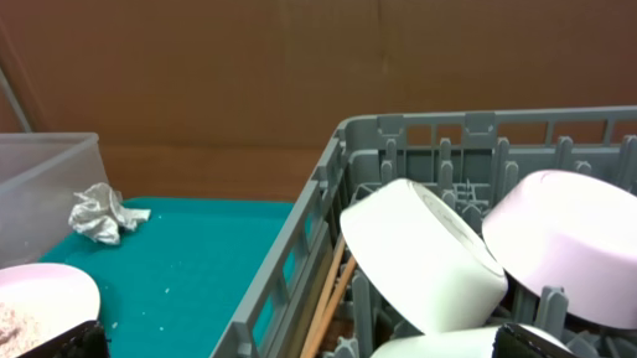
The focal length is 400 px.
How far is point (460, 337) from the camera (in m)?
0.181
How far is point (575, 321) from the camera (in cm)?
25.0
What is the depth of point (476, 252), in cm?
24.0
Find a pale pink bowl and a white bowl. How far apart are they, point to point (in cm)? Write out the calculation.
Pale pink bowl: pixel (576, 237), depth ≈ 23.3 cm
White bowl: pixel (430, 266), depth ≈ 22.3 cm
Offset in the image plane ≈ 9.1 cm
Depth offset = 23.3 - 22.3 = 1.0 cm
Total distance = sqrt(offset in the image plane^2 + depth offset^2) = sqrt(9.1^2 + 1.0^2) = 9.2 cm
